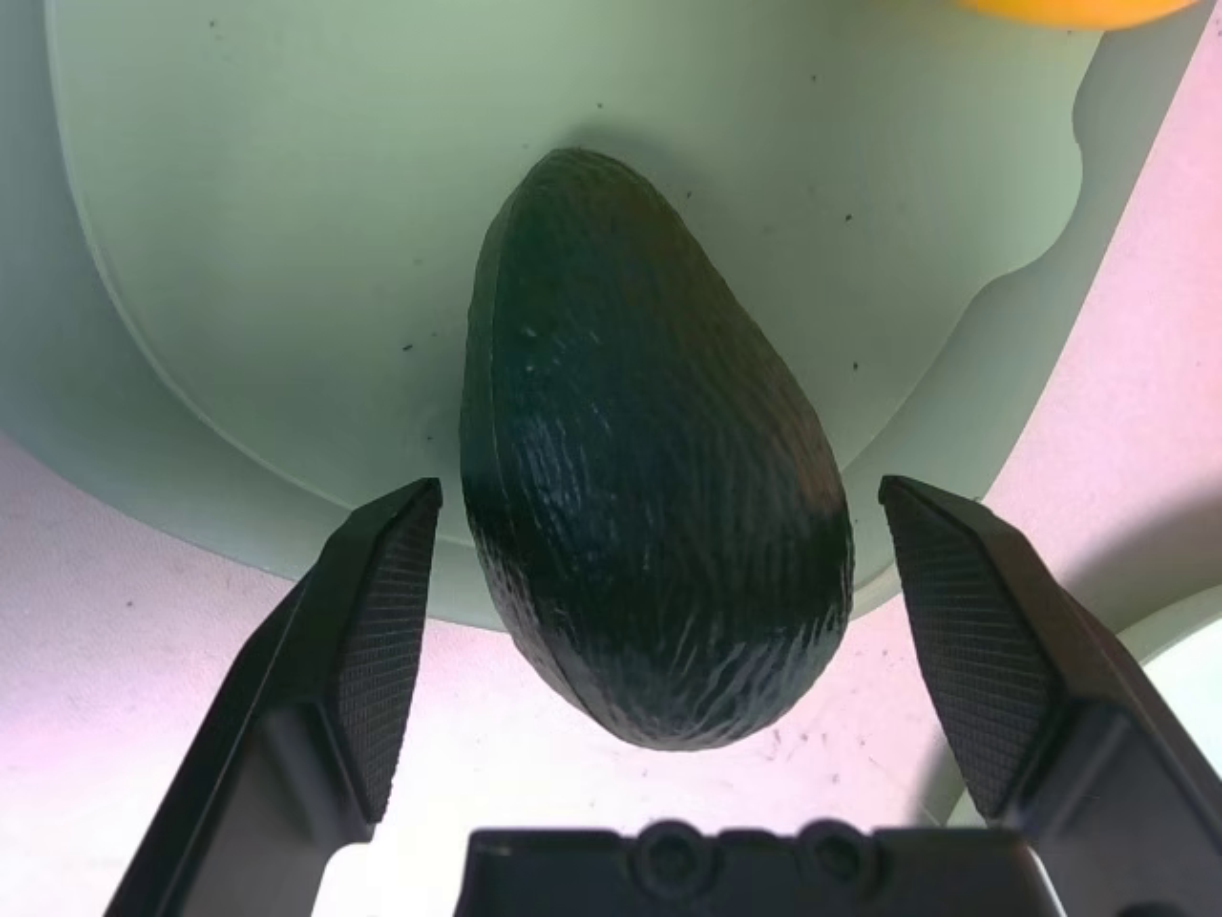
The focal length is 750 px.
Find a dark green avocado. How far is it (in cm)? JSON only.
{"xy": [655, 491], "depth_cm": 9.6}
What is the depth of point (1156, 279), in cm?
16.0
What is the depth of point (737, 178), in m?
0.142
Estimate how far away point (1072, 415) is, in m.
0.166
